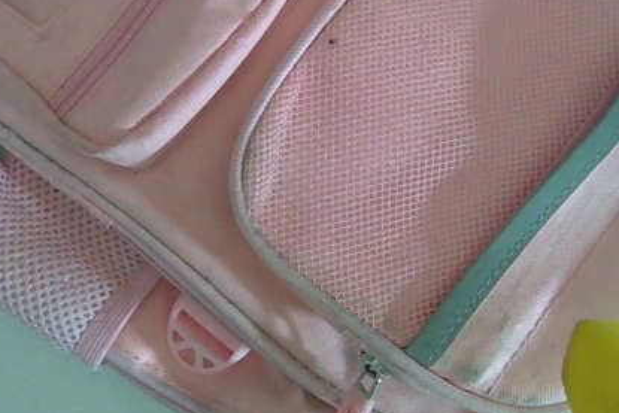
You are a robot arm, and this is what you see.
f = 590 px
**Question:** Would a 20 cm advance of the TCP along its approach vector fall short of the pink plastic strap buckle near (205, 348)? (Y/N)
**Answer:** N

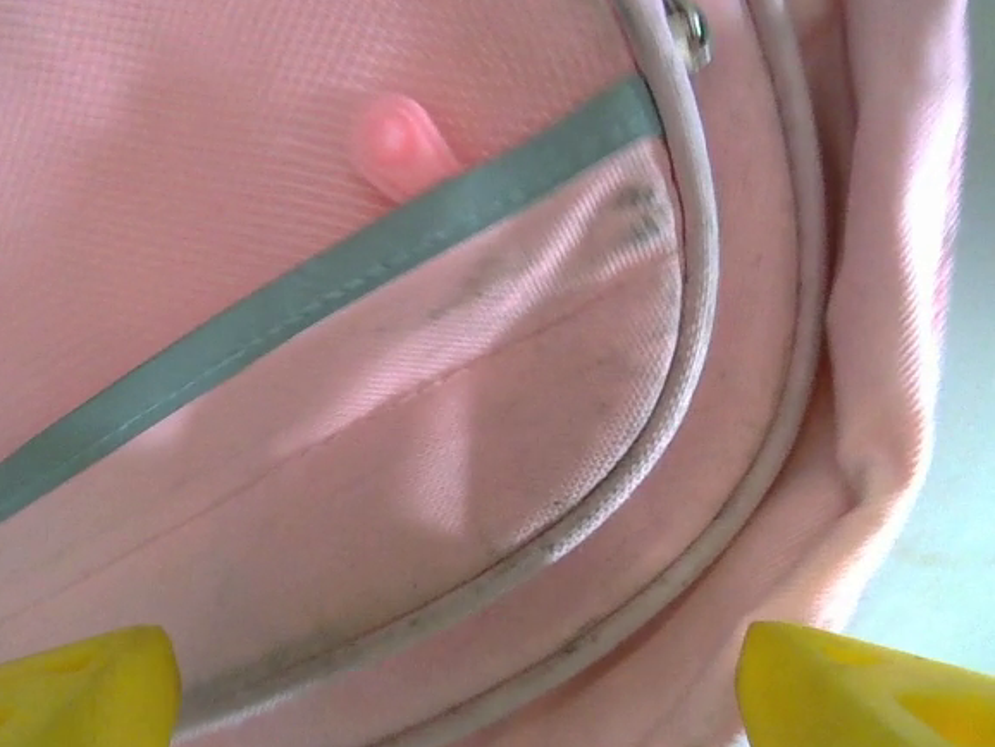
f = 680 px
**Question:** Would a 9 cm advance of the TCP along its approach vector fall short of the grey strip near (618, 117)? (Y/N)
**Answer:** N

